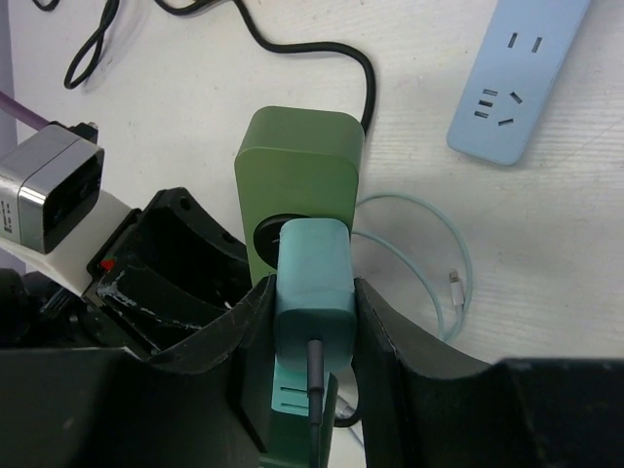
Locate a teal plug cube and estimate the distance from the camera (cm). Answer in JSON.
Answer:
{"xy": [312, 278], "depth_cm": 12.8}

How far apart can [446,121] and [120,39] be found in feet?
1.392

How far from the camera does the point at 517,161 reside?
239mm

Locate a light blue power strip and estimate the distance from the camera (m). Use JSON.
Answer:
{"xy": [517, 82], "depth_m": 0.210}

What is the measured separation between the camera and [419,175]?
0.275 metres

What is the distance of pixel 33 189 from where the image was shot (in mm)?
141

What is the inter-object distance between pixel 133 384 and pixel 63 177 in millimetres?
139

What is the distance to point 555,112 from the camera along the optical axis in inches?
8.89

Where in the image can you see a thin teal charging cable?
[453,278]

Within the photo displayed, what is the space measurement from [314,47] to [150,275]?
22.7 cm

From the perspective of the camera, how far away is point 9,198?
0.468ft

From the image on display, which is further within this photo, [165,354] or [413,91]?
[413,91]

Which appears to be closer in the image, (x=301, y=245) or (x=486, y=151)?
(x=301, y=245)

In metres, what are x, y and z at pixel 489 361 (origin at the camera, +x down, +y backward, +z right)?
(0.082, -0.259, 0.116)

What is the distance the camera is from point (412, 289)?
0.286m

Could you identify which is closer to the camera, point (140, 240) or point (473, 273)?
point (140, 240)

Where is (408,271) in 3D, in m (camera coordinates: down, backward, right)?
(0.023, -0.287, 0.066)

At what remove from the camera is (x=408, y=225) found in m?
0.283

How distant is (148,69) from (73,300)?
32.6 cm

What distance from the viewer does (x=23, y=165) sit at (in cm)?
14.4
